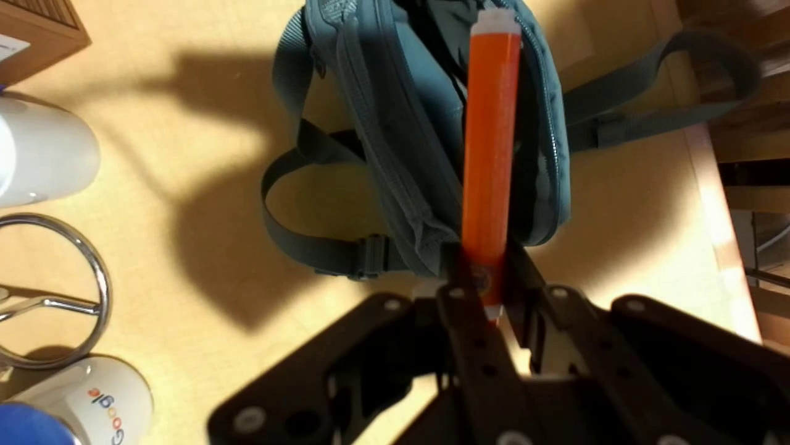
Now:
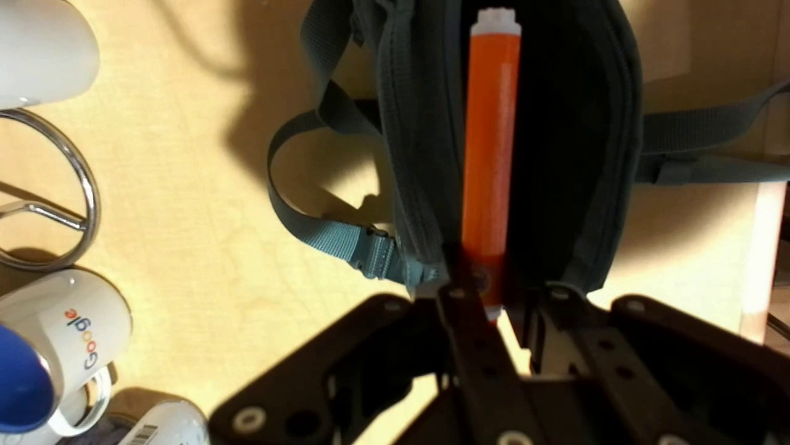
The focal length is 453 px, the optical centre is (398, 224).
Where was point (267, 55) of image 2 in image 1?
[246, 117]
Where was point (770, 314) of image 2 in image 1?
[741, 244]
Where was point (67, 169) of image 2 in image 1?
[78, 259]
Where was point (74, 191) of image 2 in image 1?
[86, 279]
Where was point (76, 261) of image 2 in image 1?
[92, 348]
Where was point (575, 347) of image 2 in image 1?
on the gripper
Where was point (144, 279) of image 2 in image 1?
[160, 351]
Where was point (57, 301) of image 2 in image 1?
[78, 385]
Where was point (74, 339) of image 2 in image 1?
[99, 414]
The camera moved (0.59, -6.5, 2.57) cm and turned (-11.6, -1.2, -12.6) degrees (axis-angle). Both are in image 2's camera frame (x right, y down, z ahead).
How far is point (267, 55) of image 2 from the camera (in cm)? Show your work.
In image 1: (246, 117)
Lens distortion: small
Corrected for the turn = (246, 117) rotated by (11.6, 1.2, 12.6) degrees = (284, -17)
Parallax in y = -17 - 55 = -72 px
Pixels from centre = -17 - 224 = -241 px
Depth = (focal length * move down - pixels from centre * move ahead) / parallax = (453 * (-6.5) - (-241) * 2.57) / (-72) = (-2944.5 - (-619.37)) / (-72) = -2325.13 / (-72) = 32.3 cm
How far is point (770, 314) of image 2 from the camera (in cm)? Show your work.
In image 1: (741, 244)
Lens distortion: small
Corrected for the turn = (741, 244) rotated by (11.6, 1.2, 12.6) degrees = (751, 229)
Parallax in y = 229 - 314 = -85 px
Pixels from centre = 229 - 224 = 5 px
Depth = (focal length * move down - pixels from centre * move ahead) / parallax = (453 * (-6.5) - 5 * 2.57) / (-85) = (-2944.5 - 12.85) / (-85) = -2957.35 / (-85) = 34.8 cm
